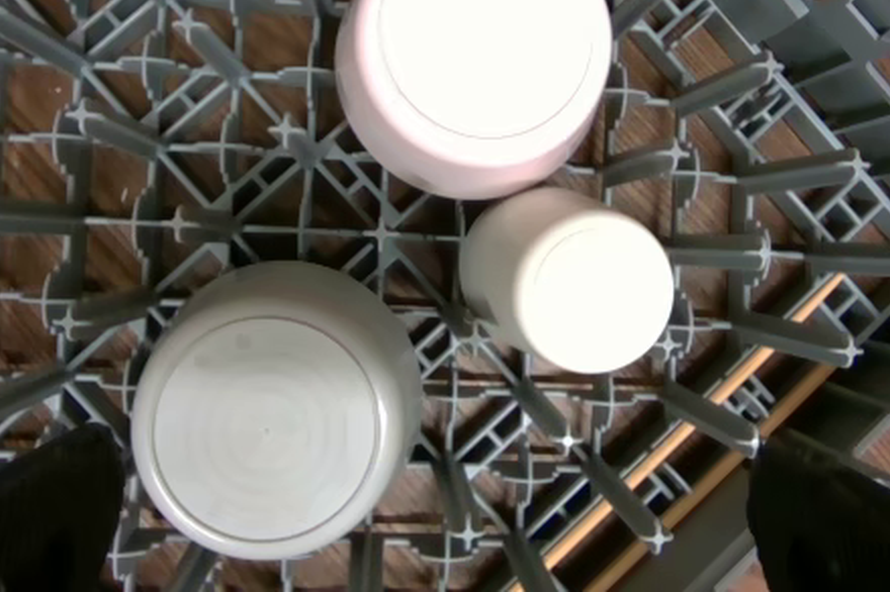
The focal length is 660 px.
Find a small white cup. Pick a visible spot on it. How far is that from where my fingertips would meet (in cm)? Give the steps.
Where the fingertips would meet: pixel (432, 462), depth ≈ 9.5 cm
Small white cup: pixel (565, 267), depth ≈ 22.3 cm
Ahead = object depth - fingertip depth = 22.3 - 9.5 = 12.8 cm
Right of the fingertips ≈ 4.4 cm
Down from the fingertips ≈ -2.1 cm
Distance = √(ahead² + right² + down²) = √(12.8² + 4.4² + (-2.1)²) = 13.7 cm
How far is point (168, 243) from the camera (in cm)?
31.6
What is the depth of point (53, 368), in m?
0.299
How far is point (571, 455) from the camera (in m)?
0.332
